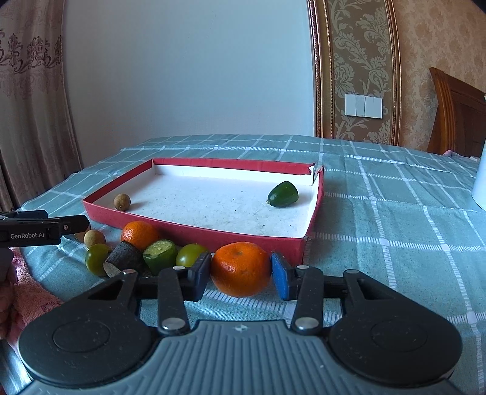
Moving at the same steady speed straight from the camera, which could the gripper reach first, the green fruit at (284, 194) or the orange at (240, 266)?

the orange

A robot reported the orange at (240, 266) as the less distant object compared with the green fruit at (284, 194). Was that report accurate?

yes

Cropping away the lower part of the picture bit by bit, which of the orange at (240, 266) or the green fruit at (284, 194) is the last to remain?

the green fruit

